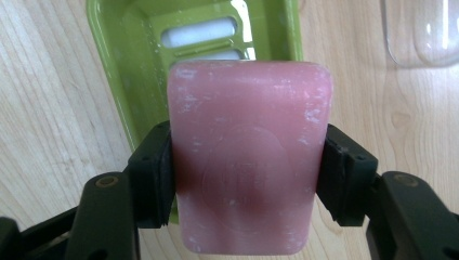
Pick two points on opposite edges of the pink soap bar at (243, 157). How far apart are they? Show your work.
Physical span ≈ 4.9 cm
Edges: (173, 157), (320, 157)
Apparent span = 320 - 173 = 147 px
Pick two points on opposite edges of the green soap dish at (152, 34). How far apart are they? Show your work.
Physical span ≈ 9.0 cm
Edges: (107, 75), (296, 13)
Apparent span = √((296 - 107)² + (75 - 13)²) = 199 px
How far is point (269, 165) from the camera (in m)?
0.076
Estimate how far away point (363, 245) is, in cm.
18.5
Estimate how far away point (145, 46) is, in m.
0.123
